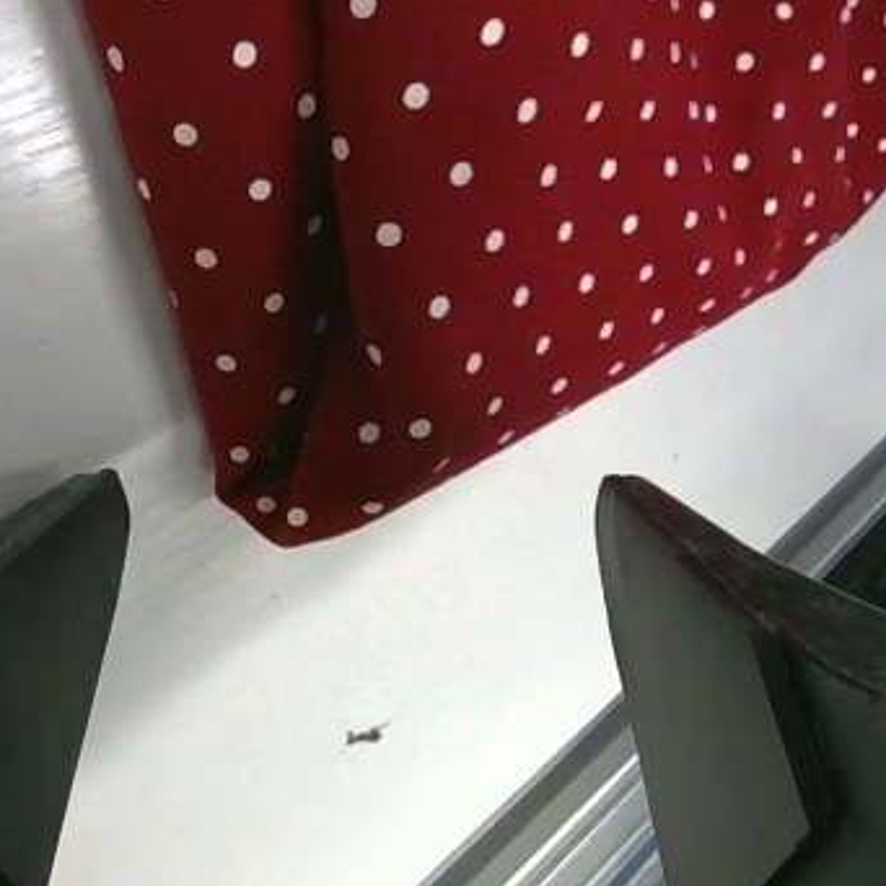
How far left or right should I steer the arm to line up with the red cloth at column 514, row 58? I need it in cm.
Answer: right: 2.2 centimeters
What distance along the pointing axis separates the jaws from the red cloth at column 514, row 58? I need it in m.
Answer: approx. 0.037 meters
